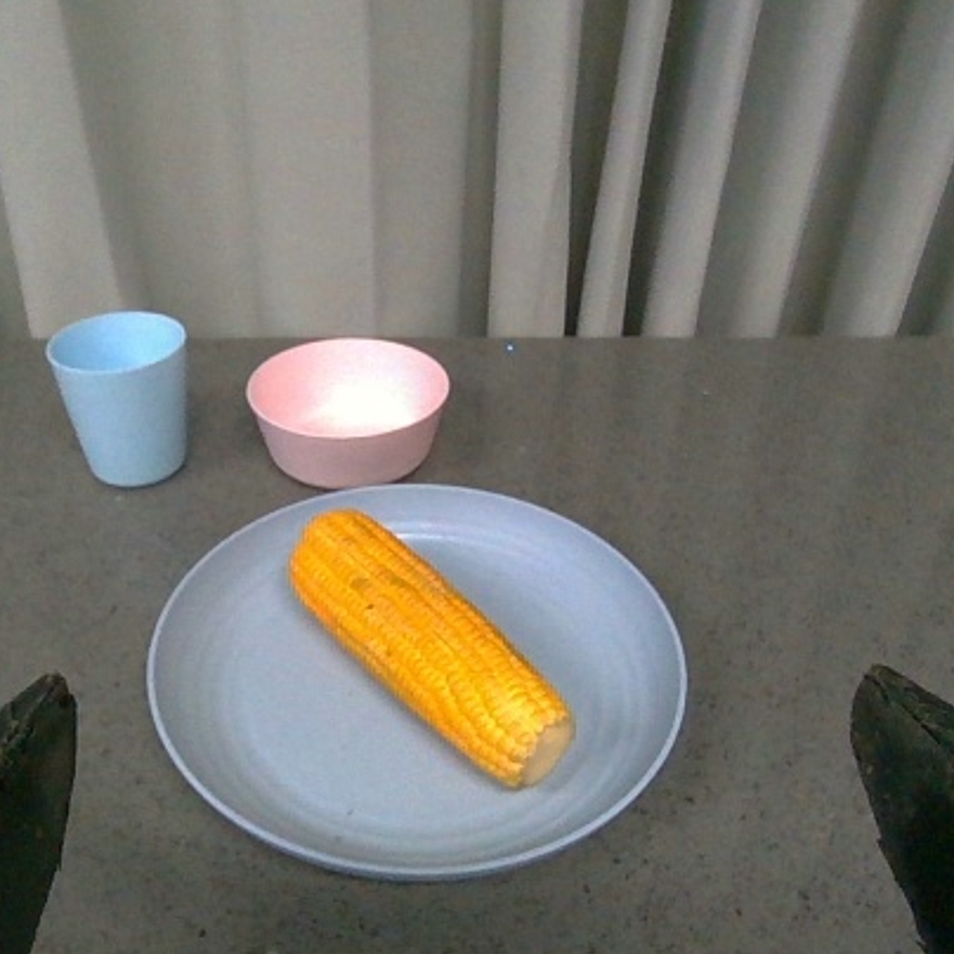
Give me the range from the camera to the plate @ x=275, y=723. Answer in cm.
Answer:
Measured from the camera, the plate @ x=275, y=723 is 38.9 centimetres away.
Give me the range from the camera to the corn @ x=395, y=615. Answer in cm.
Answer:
Measured from the camera, the corn @ x=395, y=615 is 38.2 centimetres away.
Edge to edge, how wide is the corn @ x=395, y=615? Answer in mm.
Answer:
A gripper closing on the corn @ x=395, y=615 needs an opening of about 48 millimetres.
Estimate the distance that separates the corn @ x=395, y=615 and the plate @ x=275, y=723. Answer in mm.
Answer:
distance from the corn @ x=395, y=615 to the plate @ x=275, y=723 is roughly 68 millimetres
